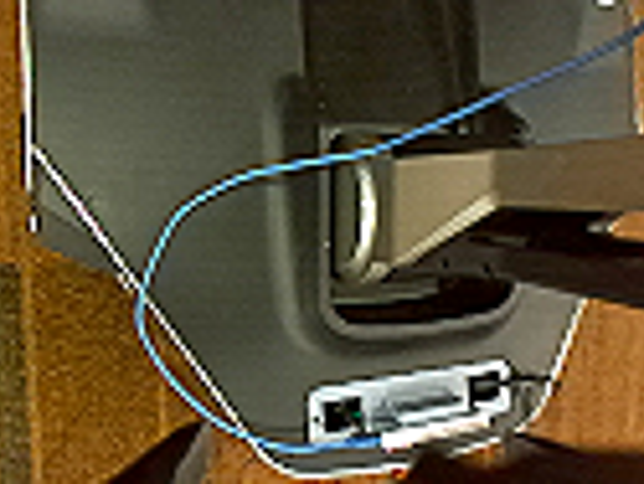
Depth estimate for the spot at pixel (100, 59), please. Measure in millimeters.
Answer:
355 mm.
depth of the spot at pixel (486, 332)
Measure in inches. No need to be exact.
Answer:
19 in.
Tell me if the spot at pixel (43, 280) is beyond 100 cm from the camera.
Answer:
No.
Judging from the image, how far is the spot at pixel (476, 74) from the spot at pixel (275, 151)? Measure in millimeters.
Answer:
243 mm.
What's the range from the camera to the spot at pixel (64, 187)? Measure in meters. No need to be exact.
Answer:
0.34 m.
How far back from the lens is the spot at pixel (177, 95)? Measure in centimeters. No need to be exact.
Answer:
37 cm.
